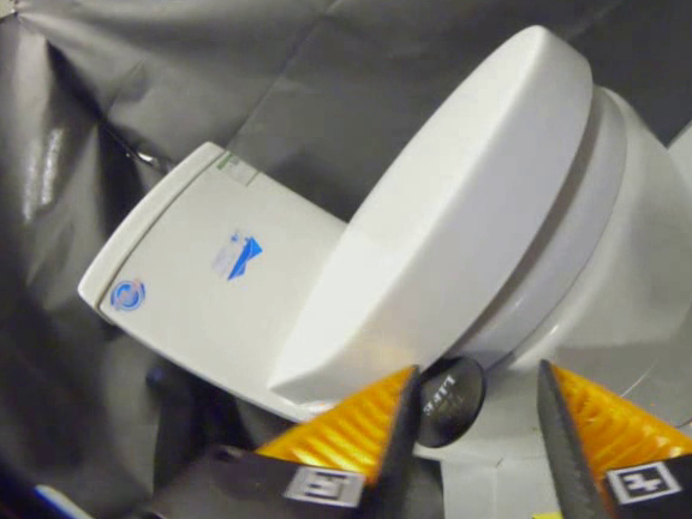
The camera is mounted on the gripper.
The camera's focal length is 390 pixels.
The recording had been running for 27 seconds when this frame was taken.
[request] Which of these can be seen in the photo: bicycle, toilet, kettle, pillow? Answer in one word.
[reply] Toilet
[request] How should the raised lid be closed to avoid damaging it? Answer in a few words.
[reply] Lower it slowly and gently.
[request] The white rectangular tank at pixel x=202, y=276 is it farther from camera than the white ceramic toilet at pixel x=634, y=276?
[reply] yes
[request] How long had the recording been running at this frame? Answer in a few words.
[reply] 27 seconds
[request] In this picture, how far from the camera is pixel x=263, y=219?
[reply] 22.6 in
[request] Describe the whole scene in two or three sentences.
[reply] A white toilet with its lid raised appears tilted in the view, with stickers on its tank. Dark, wrinkled sheeting is behind it. Two gripper fingers with orange ribbed pads and black-and-white markers reach in from the bottom edge.
